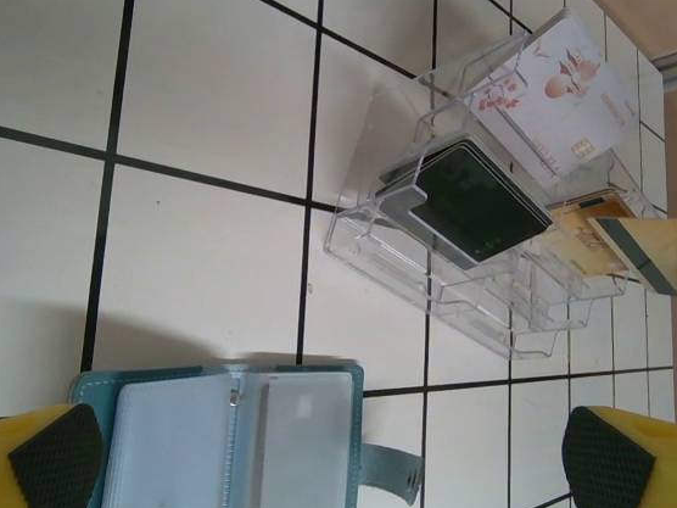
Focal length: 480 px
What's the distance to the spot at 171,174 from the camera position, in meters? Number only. 0.20
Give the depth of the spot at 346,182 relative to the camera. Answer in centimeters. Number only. 27
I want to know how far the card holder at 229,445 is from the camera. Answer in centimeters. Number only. 20
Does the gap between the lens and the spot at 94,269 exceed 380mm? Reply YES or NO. NO
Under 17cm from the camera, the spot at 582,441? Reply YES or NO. YES
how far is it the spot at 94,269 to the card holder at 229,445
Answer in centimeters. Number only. 9
